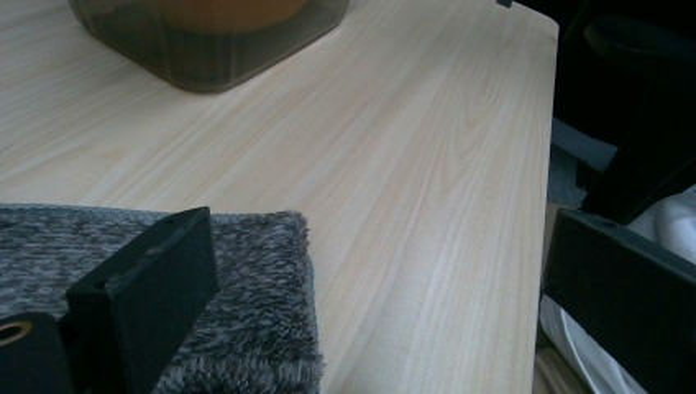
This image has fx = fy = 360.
Input: distance from camera to the soft grey cloth at pixel (238,327)? In centimeters, please. Roughly is fine.
Output: 12 cm
Input: What's farther from the viewpoint: the spot at (206,371) or the spot at (68,58)?
Output: The spot at (68,58)
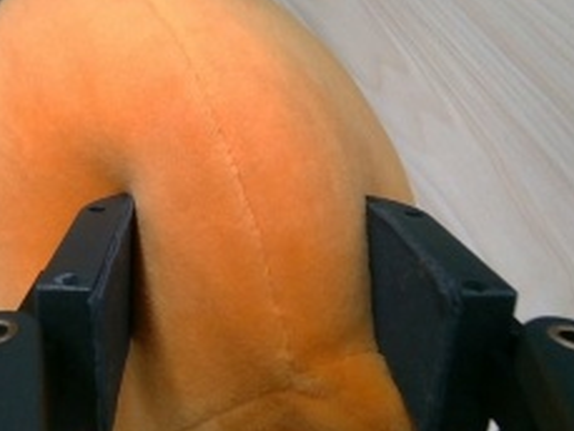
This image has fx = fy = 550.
Input: distance from camera to the orange plush at pixel (204,111)? In centimeters, please. Roughly is fine.
Output: 8 cm
Input: What's farther from the viewpoint: the spot at (510,61) or the spot at (1,181)?
Output: The spot at (510,61)
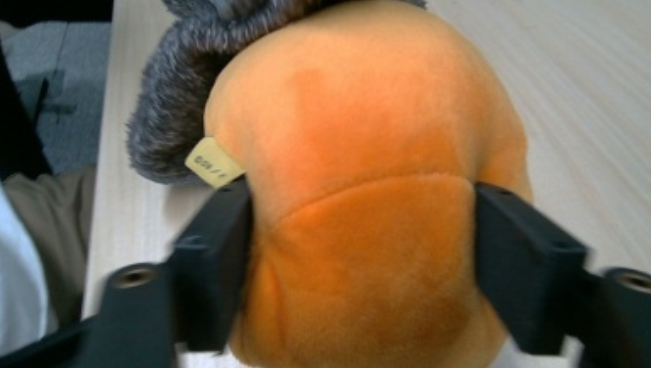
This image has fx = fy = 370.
Input: distance from camera to the spot at (511,139)? In centimeters, please. Roughly is fine.
Output: 10 cm
Input: What's farther from the viewpoint: the spot at (82,90) or the small yellow tag at pixel (214,160)?
Output: The spot at (82,90)
